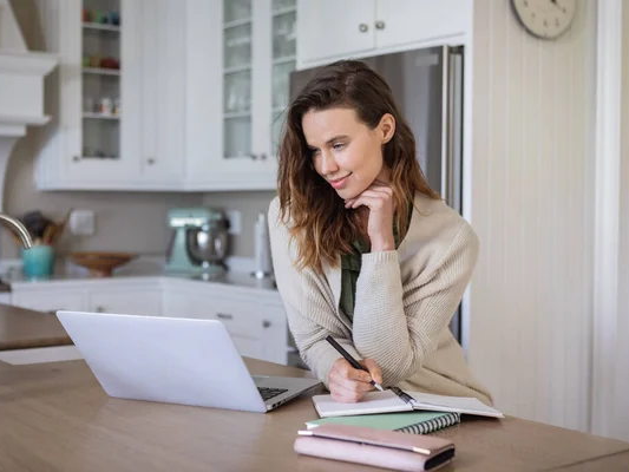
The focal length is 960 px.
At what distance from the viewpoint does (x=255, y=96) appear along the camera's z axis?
14.2 feet

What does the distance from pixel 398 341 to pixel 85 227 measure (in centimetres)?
329

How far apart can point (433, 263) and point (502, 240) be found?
4.49 ft

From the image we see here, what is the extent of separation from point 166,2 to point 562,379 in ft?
8.54

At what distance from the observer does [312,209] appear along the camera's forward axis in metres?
1.96

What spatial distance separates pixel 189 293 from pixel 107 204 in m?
0.84

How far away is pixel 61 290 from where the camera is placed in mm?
4179

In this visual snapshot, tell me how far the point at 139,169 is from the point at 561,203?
2.14 meters

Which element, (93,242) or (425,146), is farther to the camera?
(93,242)

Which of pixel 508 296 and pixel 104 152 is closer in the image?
pixel 508 296

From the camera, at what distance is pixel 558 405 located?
3412 mm

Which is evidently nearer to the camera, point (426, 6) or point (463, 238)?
point (463, 238)

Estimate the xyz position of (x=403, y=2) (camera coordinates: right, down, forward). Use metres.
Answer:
(0.30, -0.80, 3.30)

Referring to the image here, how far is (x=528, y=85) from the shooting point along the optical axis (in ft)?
10.7

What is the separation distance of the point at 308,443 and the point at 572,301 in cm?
233

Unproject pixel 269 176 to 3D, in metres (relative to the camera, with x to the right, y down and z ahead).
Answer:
(-0.20, -0.26, 4.26)

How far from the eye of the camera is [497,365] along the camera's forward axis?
3.22 metres

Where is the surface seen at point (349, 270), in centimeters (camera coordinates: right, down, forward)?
(7, 7, 197)

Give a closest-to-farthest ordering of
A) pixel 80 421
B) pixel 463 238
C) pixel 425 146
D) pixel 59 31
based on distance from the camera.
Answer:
pixel 80 421, pixel 463 238, pixel 425 146, pixel 59 31

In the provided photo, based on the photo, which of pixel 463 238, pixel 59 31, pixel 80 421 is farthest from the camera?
pixel 59 31

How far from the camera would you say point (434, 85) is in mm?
3095

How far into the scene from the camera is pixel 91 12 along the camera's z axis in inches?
177

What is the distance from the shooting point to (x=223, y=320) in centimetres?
417
